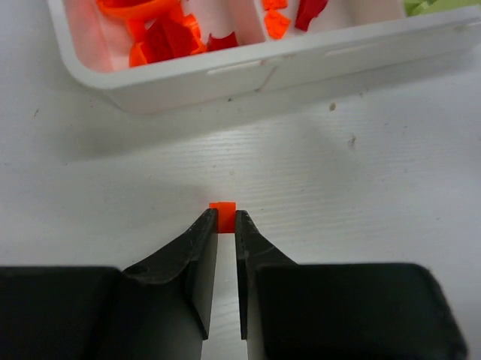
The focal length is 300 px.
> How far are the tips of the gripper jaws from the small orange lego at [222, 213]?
4mm
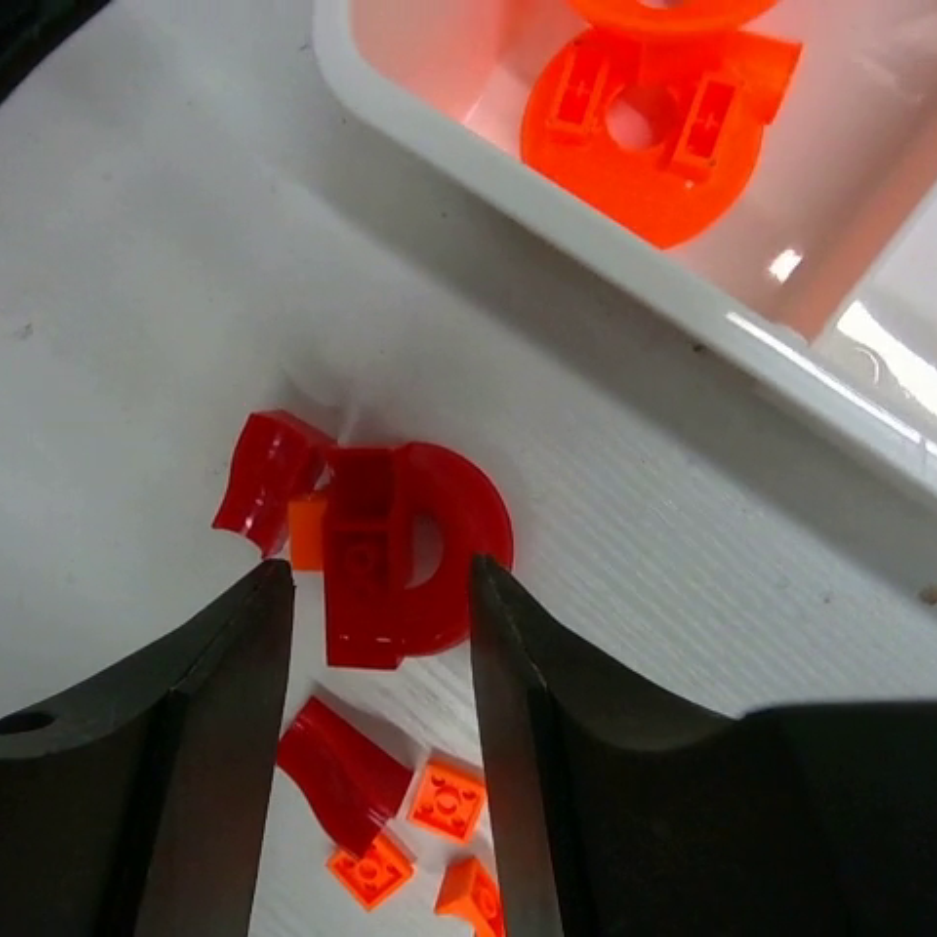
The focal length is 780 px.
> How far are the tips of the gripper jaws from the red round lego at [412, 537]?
26mm
